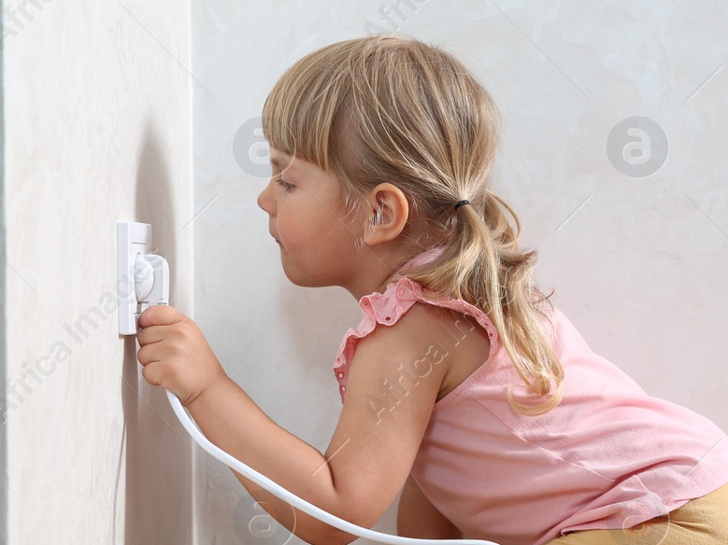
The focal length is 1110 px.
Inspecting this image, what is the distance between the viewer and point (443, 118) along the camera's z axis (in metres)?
1.05

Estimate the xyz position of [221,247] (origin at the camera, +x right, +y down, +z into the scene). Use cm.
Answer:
(-15, -3, 121)

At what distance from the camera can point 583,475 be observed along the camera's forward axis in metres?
1.01

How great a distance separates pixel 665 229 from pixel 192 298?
1.67 ft

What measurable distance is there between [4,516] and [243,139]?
559 millimetres

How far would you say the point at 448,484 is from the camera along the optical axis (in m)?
1.06

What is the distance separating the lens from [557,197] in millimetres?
1166

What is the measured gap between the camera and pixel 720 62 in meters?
1.15

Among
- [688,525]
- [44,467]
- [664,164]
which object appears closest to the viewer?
[44,467]

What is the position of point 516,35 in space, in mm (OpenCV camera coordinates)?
(161, -249, 1178)

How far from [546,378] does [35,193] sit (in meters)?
0.46

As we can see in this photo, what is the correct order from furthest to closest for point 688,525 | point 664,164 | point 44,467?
point 664,164 > point 688,525 > point 44,467

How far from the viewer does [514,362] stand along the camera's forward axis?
3.26 feet

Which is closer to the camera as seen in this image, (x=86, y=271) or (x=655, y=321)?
(x=86, y=271)

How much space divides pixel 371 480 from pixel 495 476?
0.13 metres

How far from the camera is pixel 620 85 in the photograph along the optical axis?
1.16m

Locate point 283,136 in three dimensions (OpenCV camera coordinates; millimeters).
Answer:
(-76, -129, 1081)

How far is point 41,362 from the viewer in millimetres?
805

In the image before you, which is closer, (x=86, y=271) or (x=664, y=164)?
(x=86, y=271)

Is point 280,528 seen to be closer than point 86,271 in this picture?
No

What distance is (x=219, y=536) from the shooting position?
120 cm

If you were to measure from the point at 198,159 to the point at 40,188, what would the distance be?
0.41 metres

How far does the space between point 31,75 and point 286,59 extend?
43 centimetres
